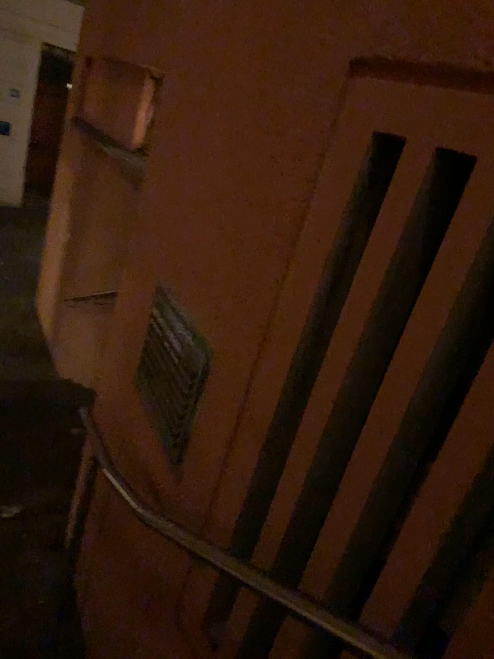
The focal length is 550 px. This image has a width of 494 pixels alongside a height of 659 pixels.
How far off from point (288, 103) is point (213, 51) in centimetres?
54

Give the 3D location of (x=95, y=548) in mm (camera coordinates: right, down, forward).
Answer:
(-587, 878, 2119)

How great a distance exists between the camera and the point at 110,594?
77.1 inches

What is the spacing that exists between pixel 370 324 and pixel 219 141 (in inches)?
30.0

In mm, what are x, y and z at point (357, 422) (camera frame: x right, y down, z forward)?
(208, 186, 1016)

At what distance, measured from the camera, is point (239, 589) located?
1.24 metres

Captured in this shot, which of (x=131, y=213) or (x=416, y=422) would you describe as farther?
(x=131, y=213)

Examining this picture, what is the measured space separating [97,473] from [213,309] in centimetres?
128

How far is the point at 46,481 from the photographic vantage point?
2850 millimetres

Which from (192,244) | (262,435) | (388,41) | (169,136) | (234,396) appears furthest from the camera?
(169,136)

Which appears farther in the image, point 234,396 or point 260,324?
point 234,396

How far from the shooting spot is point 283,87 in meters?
1.14

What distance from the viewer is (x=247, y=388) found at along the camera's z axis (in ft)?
3.84

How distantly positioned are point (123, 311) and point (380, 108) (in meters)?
1.38

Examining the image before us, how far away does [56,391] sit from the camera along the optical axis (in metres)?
3.78

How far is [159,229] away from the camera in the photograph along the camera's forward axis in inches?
72.0

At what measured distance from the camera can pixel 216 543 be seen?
1.16m

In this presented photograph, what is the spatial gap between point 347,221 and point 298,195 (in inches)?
5.6

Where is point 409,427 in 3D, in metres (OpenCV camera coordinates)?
(0.26, 0.17, 0.86)

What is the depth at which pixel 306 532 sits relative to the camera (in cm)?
109

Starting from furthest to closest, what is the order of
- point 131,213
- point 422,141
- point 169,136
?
point 131,213, point 169,136, point 422,141

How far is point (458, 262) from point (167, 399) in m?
1.00

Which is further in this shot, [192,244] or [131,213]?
[131,213]
